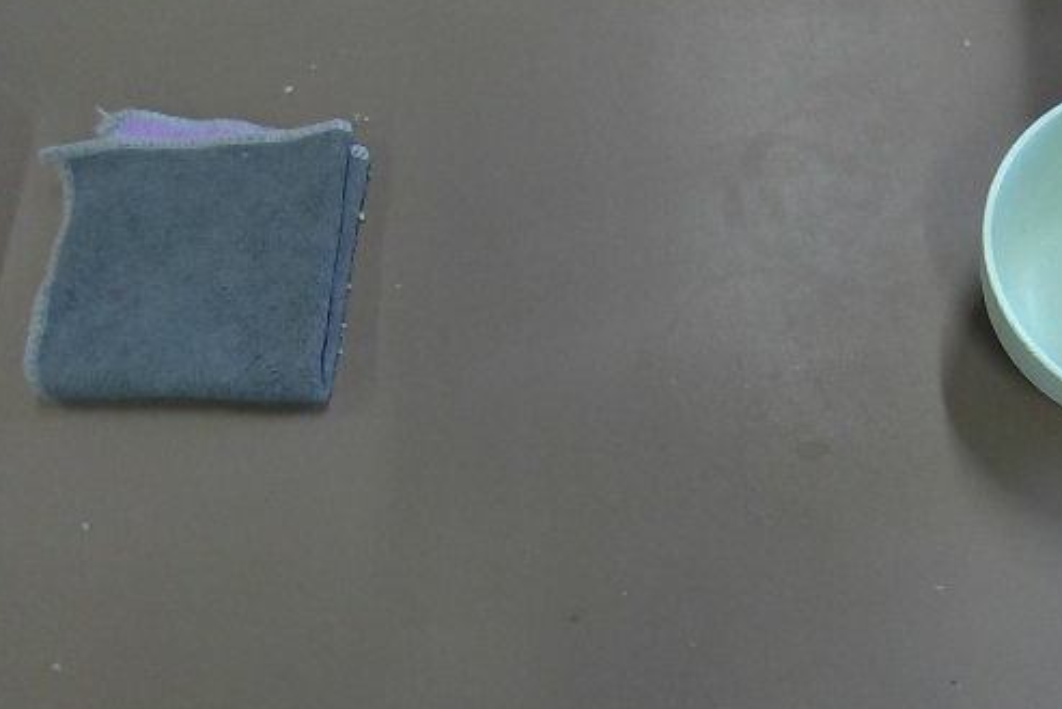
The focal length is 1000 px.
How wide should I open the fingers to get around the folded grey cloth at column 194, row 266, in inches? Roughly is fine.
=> Around 5 in across.
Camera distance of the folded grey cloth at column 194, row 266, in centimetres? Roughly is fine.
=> I'd estimate 41 cm.
